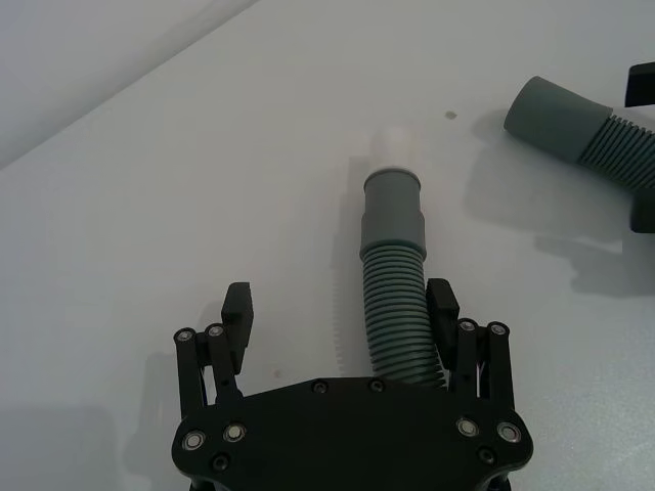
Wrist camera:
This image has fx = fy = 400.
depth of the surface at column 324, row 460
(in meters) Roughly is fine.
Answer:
0.09 m
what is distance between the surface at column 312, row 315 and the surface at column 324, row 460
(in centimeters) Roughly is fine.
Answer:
7 cm
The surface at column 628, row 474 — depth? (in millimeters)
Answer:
122 mm
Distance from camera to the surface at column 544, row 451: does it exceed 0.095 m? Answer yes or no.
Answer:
yes
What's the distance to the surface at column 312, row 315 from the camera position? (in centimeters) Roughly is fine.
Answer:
16 cm
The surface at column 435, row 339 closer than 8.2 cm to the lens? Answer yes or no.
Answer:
no
